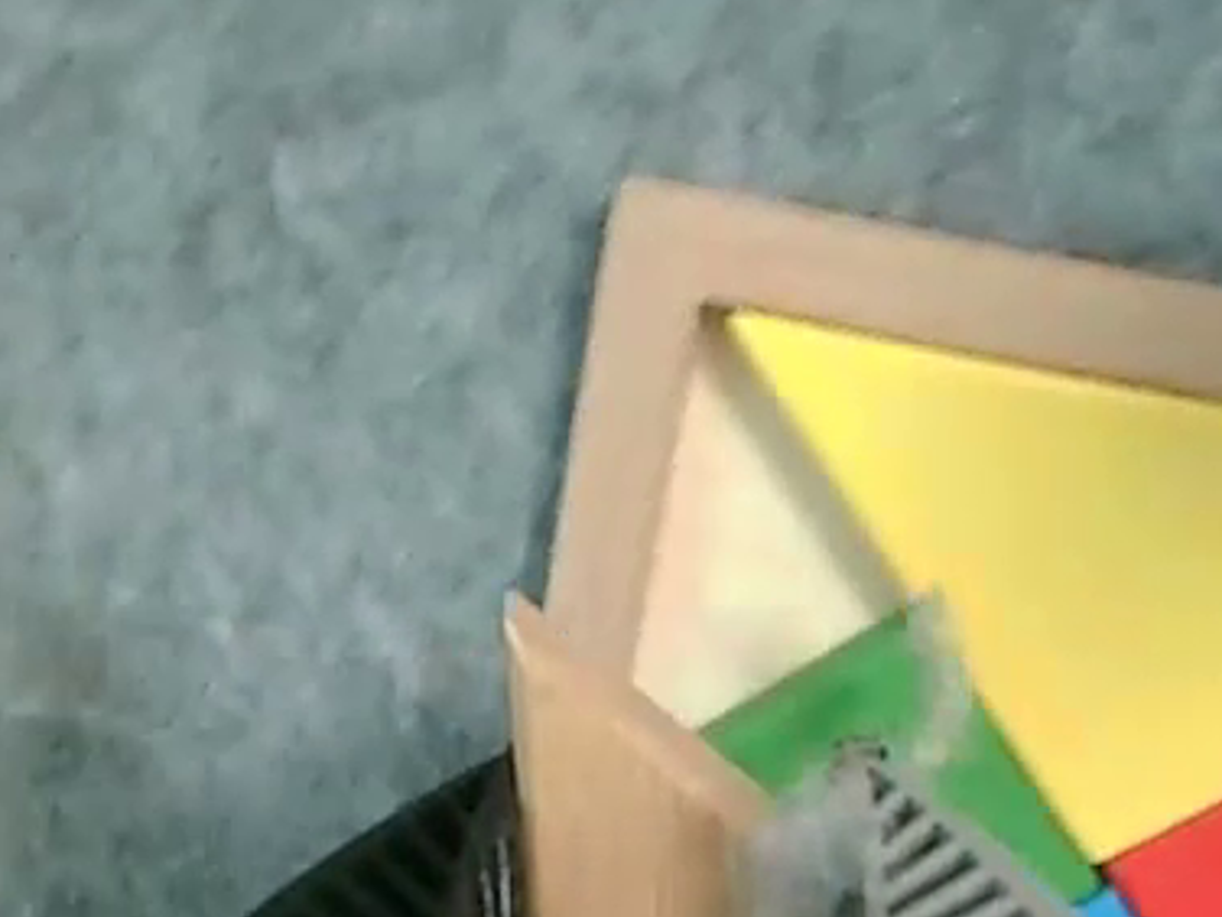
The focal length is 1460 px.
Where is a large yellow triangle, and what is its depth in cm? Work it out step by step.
Location: (1194, 586)
Opposite edges: (1116, 854), (1204, 404)
Span in pixels = √((1204 − 1116)² + (854 − 404)²) = 459 px
Actual span ≈ 4.7 cm
Depth = focal length × actual span / span in pixels = 1460 × 4.7 / 459 = 14.9 cm
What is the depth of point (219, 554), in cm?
17.0
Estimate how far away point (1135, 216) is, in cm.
14.2
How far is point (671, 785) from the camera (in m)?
0.12
